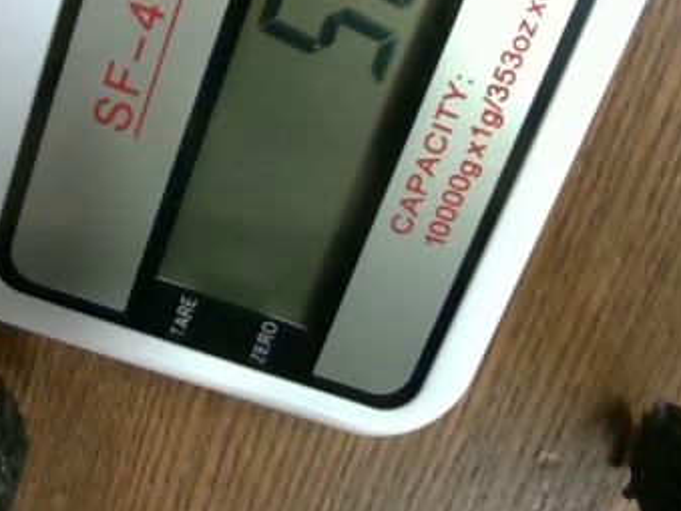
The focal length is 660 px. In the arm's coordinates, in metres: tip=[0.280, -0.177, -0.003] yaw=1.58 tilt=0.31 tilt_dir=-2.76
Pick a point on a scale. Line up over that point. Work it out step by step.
Scale: at (185, 121)
Where the gripper would land: (339, 411)
Gap right in the image ≈ -0.017 m
Gap up in the image ≈ 0.046 m
Image right, in the arm's axes = (cos(yaw), sin(yaw)) = (cos(1.58), sin(1.58)) = (-0.009, 1.000)
Image up, in the arm's axes = (-sin(yaw), cos(yaw)) = (-1.000, -0.009)
Move = gap right · image right + gap up · image up = -0.017 · (-0.009, 1.000) + 0.046 · (-1.000, -0.009) = (-0.046, -0.017) m
New position = tip + move = (0.280, -0.177) + (-0.046, -0.017) = (0.234, -0.194) m
Distance to move = √((-0.046)² + (-0.017)²) = 0.049 m
Already lined up (within 0.02 m)? 0.049 ≥ 0.02, so no
